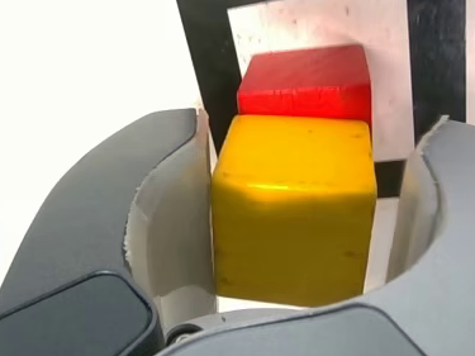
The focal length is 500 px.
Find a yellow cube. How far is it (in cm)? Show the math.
Location: (295, 179)
Opposite edges: (212, 207), (373, 215)
Span in pixels = √((373 − 212)² + (215 − 207)²) = 161 px
Actual span ≈ 3.7 cm
Depth = focal length × actual span / span in pixels = 500 × 3.7 / 161 = 11.5 cm
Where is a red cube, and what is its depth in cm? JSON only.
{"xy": [323, 84], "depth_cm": 14.4}
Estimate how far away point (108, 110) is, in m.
0.21
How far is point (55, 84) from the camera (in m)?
0.21
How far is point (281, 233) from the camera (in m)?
0.12
